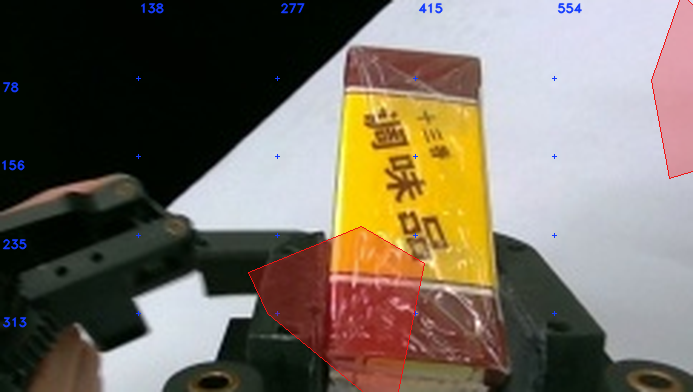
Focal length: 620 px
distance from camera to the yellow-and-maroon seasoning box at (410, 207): 0.091 m
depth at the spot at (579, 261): 0.251 m
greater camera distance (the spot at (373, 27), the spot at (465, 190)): the spot at (373, 27)
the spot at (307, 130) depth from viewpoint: 0.458 m
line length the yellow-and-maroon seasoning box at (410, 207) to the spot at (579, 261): 0.183 m
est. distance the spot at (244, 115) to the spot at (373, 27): 0.972 m
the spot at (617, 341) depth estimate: 0.217 m
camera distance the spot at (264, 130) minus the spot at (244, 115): -0.982 m
